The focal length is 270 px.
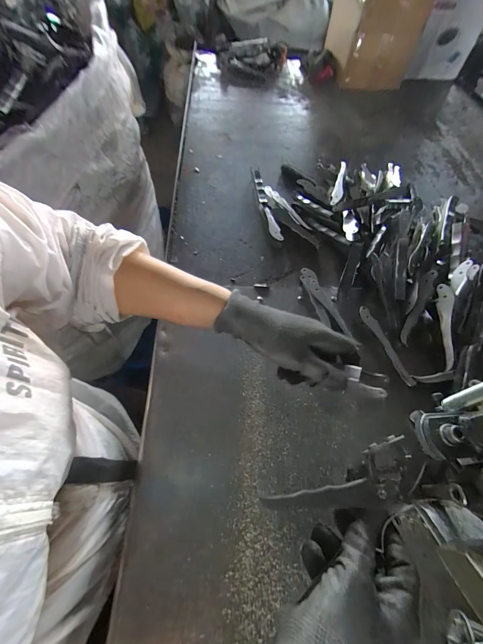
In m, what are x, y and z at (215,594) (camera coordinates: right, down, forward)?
(-0.025, 0.267, 0.267)

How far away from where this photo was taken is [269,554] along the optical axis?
284 mm

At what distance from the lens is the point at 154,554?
28.3 centimetres

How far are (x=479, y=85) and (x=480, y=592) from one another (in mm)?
2029

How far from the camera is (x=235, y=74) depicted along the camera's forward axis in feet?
3.459

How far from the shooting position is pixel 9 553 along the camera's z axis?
5.88 inches

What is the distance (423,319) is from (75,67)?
80.0cm

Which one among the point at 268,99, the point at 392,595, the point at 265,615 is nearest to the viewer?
the point at 392,595

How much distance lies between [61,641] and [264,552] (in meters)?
0.201

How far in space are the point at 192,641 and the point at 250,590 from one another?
64mm

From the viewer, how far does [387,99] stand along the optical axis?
84.0 cm

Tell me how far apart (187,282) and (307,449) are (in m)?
0.244

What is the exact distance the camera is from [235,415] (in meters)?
0.353

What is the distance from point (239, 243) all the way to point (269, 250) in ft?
0.201

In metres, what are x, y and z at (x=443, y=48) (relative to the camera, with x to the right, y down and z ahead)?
(0.599, -0.811, 0.811)

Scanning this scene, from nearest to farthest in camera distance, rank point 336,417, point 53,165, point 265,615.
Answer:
point 265,615 < point 336,417 < point 53,165

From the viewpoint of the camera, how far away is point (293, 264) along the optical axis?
0.498 metres

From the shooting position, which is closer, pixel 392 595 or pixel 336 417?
pixel 392 595

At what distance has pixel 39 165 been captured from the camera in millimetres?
478

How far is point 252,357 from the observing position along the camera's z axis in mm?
394

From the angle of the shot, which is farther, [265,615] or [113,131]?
[113,131]

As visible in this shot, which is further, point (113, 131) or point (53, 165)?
point (113, 131)

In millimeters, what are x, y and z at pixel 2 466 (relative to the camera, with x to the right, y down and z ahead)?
(-137, 83, 157)
